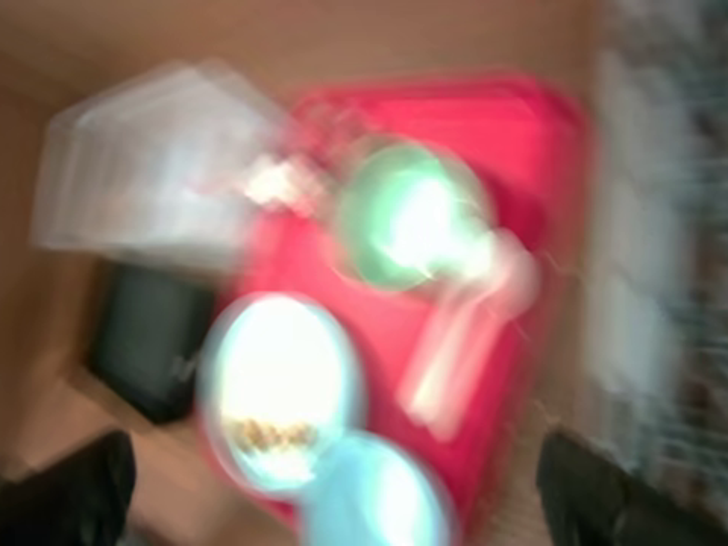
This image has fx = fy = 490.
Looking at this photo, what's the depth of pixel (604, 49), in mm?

379 millimeters.

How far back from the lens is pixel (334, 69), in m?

0.565 meters.

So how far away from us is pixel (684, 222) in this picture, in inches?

12.7 inches.

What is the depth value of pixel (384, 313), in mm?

440 millimeters.

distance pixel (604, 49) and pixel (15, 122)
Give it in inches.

35.1 inches.

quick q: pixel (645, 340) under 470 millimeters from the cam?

Yes.

